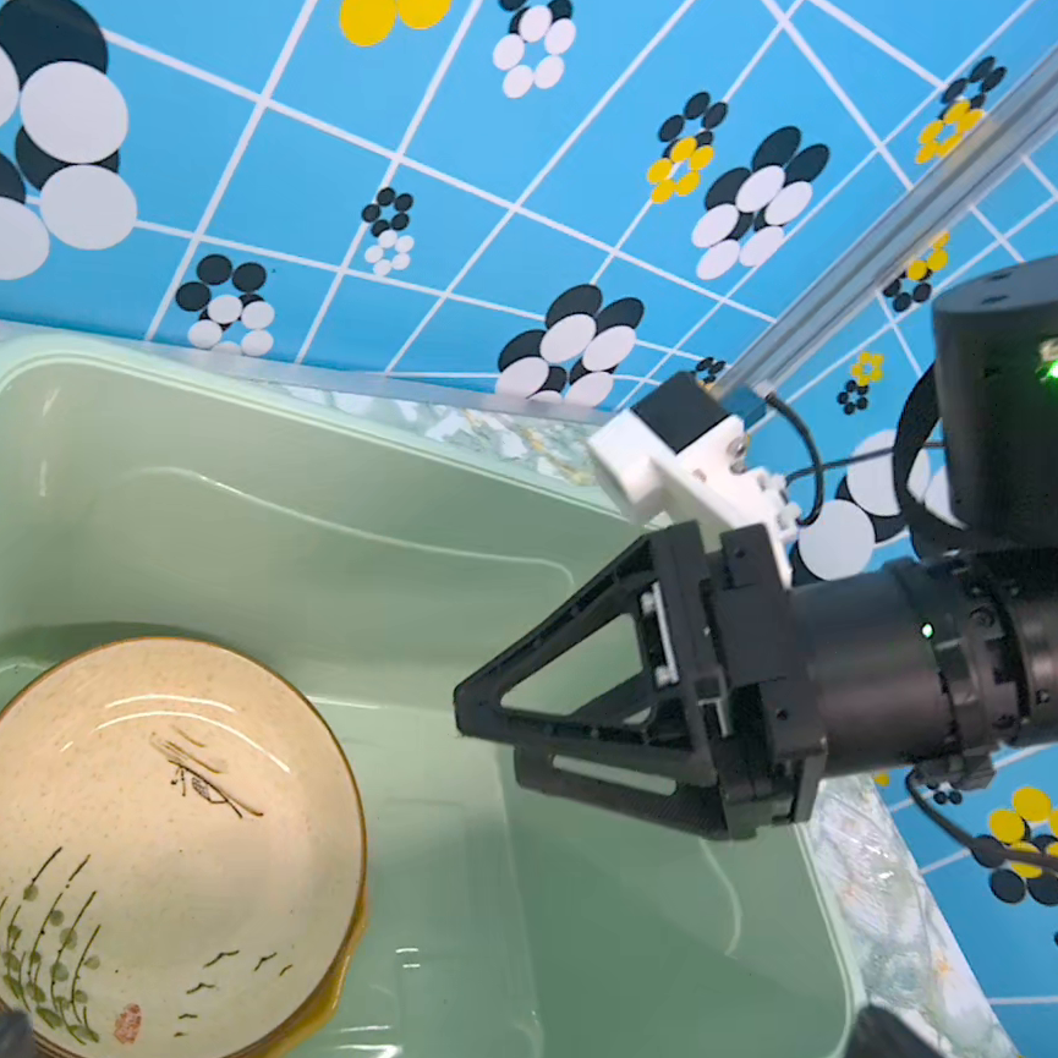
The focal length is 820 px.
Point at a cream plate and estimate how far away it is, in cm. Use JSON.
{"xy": [160, 843], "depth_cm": 38.1}
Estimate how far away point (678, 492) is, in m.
0.29
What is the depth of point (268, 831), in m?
0.41
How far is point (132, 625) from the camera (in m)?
0.41
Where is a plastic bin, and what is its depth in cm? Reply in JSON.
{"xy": [601, 991], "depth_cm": 44.0}
